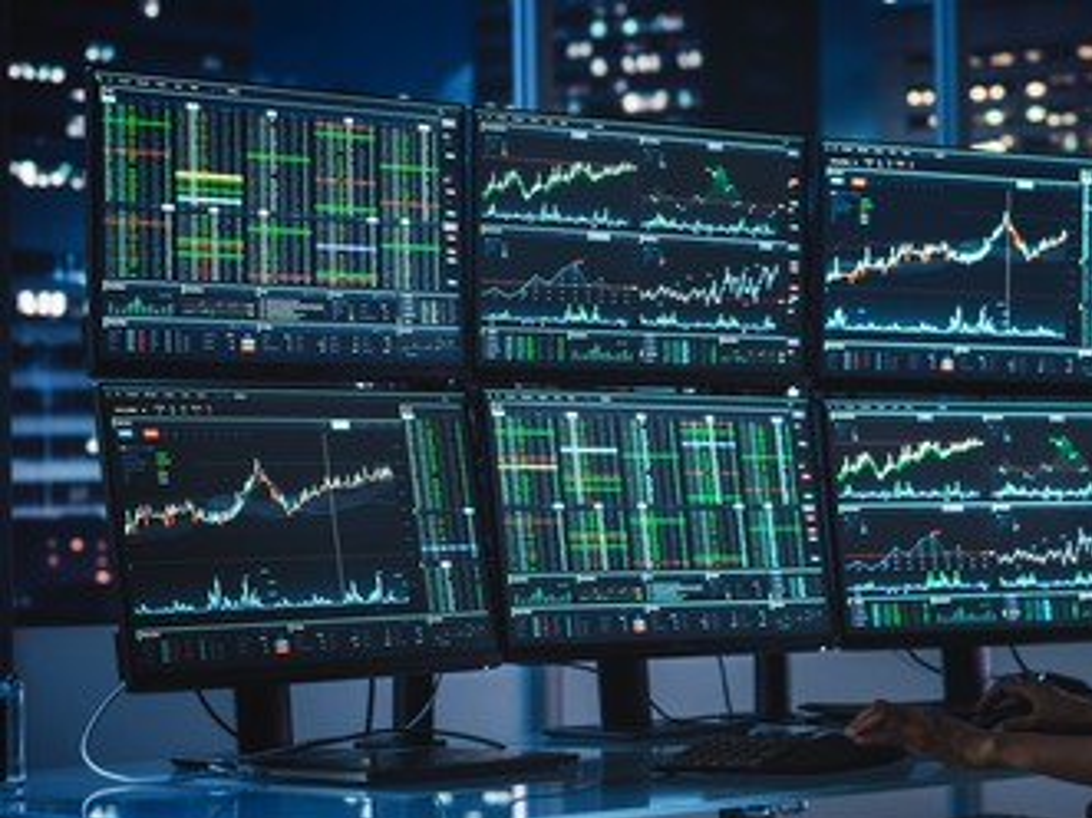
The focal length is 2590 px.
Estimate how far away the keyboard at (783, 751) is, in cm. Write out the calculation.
Edge pixels: (668, 755), (905, 755)
Real span ~ 29.7 cm
Span in the image = 905 - 668 = 237 px
Depth = focal length * real span / span in the image = 2590 * 29.7 / 237 = 324.6 cm
